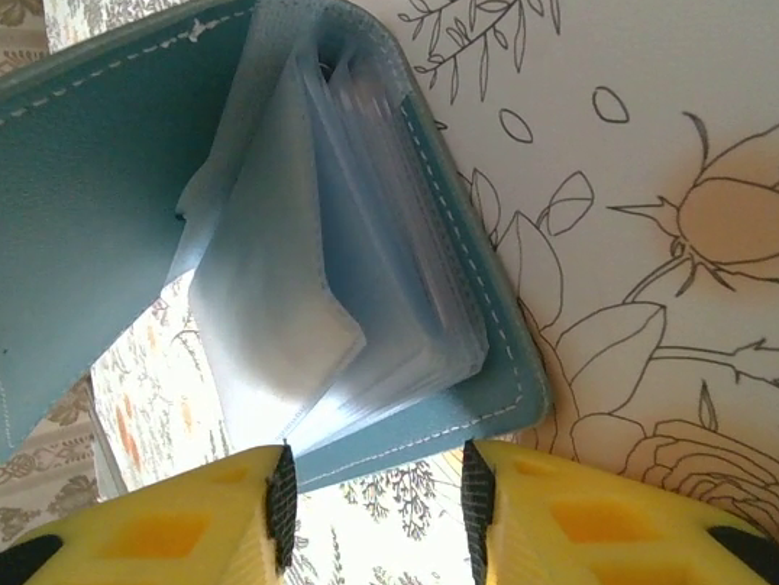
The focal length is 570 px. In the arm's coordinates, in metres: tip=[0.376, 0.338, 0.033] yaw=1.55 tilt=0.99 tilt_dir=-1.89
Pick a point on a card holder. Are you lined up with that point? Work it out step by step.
Card holder: pixel (52, 225)
Spot straight below the gripper: (451, 440)
Error right in the picture ≈ -0.030 m
Error up in the picture ≈ 0.041 m
Picture right, in the arm's axes = (cos(yaw), sin(yaw)) = (cos(1.55), sin(1.55)) = (0.021, 1.000)
Picture up, in the arm's axes = (-sin(yaw), cos(yaw)) = (-1.000, 0.021)
Move = error right × picture right + error up × picture up = -0.030 × (0.021, 1.000) + 0.041 × (-1.000, 0.021) = (-0.042, -0.029) m
New position = tip + move = (0.376, 0.338) + (-0.042, -0.029) = (0.334, 0.309) m
Length of the move = √((-0.042)² + (-0.029)²) = 0.051 m
Lined up (within 0.02 m)? 0.051 ≥ 0.02, so no
